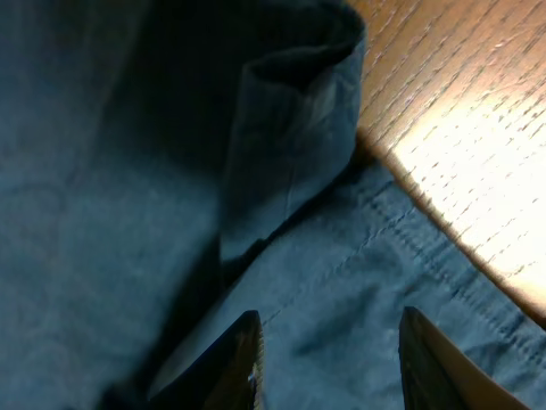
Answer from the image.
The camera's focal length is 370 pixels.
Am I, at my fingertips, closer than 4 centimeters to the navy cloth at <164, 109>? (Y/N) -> N
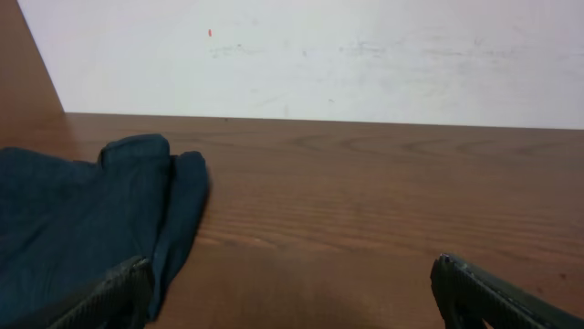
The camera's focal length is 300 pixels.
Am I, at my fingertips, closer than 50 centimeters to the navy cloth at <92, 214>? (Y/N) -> Y
